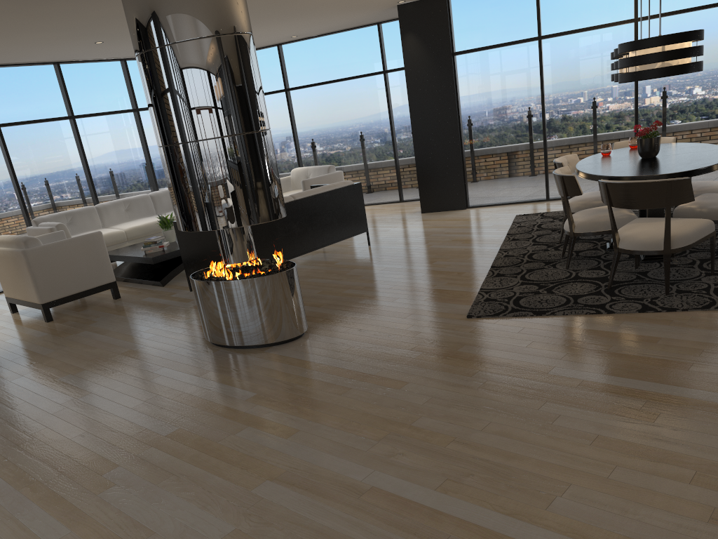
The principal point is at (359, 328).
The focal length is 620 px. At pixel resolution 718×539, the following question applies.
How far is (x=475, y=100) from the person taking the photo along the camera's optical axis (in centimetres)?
828

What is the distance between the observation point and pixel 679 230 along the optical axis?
4.22m

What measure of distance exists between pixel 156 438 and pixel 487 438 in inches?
70.6

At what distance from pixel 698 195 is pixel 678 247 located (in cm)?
150

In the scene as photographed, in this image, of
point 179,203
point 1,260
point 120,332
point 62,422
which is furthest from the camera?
point 1,260

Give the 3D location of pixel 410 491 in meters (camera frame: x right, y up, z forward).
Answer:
(0.21, -0.68, 2.57)

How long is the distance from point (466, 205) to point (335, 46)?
3.47 metres

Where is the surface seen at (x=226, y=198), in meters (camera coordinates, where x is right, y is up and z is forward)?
(-0.89, 0.88, 4.15)

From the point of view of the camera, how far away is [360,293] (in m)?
5.51

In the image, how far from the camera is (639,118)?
7.71 m

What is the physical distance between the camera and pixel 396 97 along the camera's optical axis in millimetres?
9757

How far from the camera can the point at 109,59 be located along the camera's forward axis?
8.78m

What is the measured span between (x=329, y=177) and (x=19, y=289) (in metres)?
4.33

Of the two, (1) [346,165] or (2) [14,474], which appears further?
(1) [346,165]

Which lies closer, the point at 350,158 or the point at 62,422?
the point at 62,422

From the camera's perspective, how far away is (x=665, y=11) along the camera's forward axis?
7230mm

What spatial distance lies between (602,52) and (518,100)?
1112 millimetres

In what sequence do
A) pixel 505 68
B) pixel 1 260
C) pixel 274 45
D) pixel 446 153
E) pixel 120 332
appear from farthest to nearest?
pixel 274 45 > pixel 446 153 > pixel 505 68 > pixel 1 260 > pixel 120 332

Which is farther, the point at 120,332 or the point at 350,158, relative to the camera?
the point at 350,158

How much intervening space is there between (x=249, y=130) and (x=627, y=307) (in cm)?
277

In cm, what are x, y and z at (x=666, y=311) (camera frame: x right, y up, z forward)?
(199, 11, 401)

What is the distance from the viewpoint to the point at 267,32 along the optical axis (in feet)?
28.4

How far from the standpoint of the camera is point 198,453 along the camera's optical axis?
3.16 m
